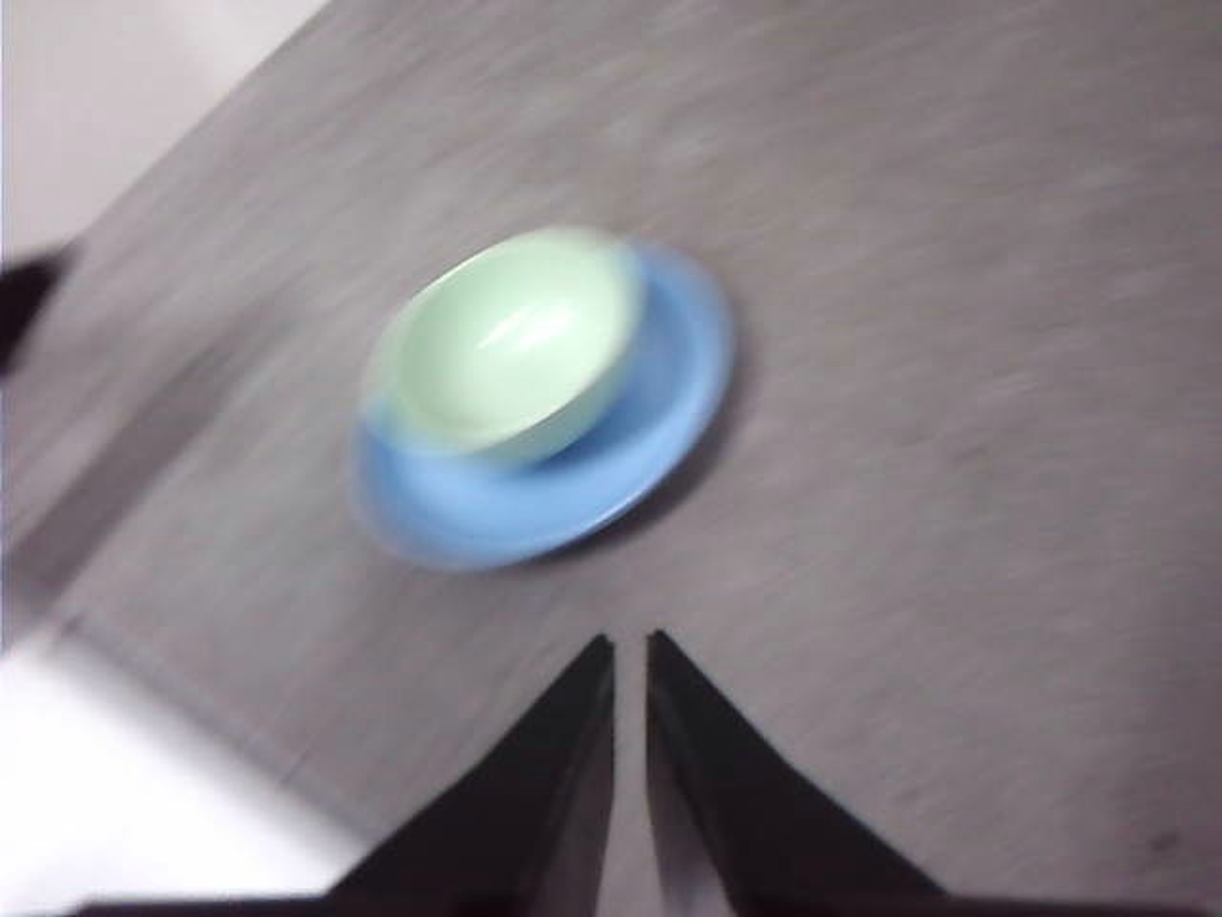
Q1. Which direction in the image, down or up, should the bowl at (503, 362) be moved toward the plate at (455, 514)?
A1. down

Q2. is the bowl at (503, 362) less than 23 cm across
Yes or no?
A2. yes

